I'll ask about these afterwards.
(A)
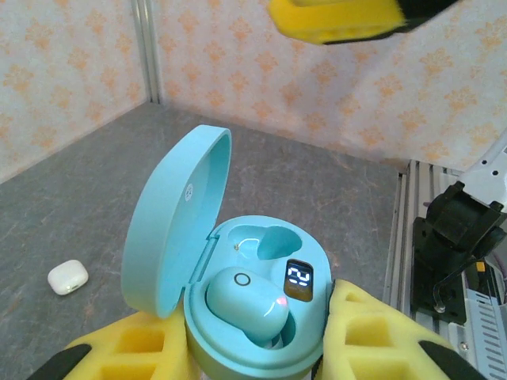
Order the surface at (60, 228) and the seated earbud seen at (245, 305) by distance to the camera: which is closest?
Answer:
The seated earbud seen at (245, 305).
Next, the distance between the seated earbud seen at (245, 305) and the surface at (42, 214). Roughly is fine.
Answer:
Approximately 23 inches.
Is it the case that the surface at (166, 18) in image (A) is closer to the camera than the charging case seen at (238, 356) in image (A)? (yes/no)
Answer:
No.
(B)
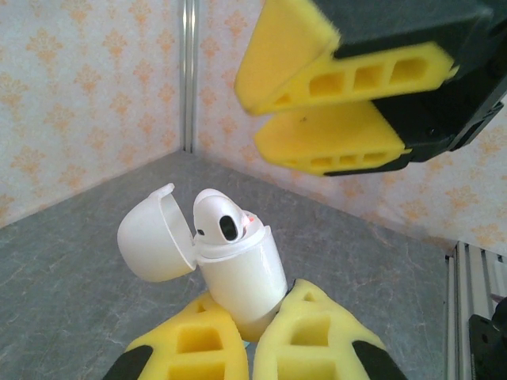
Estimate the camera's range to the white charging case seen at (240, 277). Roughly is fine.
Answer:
Approximately 3 inches.
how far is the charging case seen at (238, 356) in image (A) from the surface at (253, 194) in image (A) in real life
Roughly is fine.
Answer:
Approximately 21 inches.
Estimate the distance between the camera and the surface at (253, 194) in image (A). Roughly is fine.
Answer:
Approximately 24 inches.
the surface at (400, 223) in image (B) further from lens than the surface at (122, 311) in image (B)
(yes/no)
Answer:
Yes.
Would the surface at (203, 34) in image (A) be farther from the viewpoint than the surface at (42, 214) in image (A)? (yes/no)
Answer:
Yes.
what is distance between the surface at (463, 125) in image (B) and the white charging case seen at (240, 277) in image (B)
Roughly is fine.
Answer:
Approximately 4 inches.
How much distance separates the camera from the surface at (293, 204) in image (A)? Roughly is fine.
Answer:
Approximately 23 inches.
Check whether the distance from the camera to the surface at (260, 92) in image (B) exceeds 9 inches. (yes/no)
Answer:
No.
